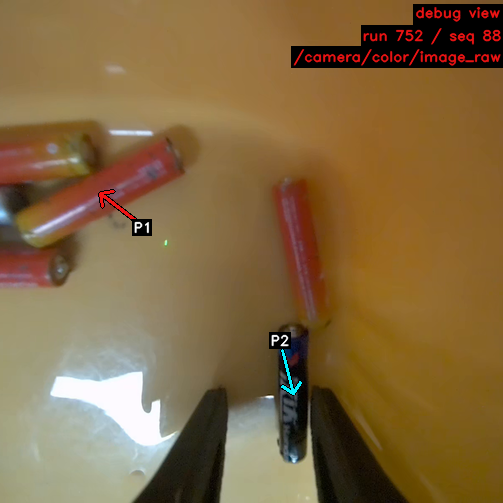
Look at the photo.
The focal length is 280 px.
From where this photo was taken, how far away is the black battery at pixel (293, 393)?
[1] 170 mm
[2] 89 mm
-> [2]
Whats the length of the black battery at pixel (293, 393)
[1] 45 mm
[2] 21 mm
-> [1]
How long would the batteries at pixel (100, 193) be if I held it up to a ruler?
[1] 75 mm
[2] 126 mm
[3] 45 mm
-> [3]
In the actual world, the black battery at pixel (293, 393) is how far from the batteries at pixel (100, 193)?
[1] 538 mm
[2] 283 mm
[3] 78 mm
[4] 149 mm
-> [3]
